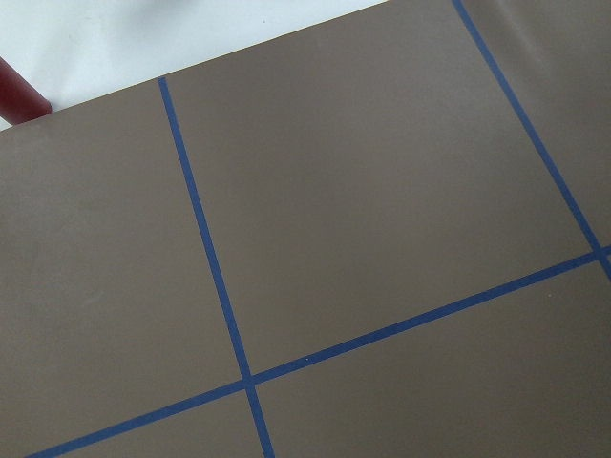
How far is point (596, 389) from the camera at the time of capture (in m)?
0.441

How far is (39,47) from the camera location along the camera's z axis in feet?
2.247

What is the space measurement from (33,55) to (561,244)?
78.0cm

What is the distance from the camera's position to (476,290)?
0.475m

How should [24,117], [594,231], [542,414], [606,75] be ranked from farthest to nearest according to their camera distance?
[24,117], [606,75], [594,231], [542,414]

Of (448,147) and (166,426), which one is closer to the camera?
(166,426)

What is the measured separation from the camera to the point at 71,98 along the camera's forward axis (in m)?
0.649

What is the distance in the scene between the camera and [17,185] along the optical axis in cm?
54.3

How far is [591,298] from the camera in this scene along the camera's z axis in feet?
1.527

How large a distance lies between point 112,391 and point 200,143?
0.297 meters

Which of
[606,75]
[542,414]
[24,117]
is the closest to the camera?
[542,414]

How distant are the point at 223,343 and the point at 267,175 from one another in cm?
19.8

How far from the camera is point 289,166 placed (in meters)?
0.528

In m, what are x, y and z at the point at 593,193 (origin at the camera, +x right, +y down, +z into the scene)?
(0.323, -0.043, 0.497)

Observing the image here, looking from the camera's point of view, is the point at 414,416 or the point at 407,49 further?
the point at 407,49

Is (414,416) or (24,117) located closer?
(414,416)

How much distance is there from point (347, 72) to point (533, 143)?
237mm

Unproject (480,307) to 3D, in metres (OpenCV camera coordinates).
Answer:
(0.185, 0.081, 0.470)

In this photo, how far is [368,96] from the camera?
21.56 inches

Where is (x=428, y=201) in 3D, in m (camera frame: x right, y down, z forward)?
(0.139, -0.034, 0.506)

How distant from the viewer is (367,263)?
1.608 feet

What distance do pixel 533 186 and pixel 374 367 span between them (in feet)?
0.890

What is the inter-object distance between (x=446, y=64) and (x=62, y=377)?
574mm
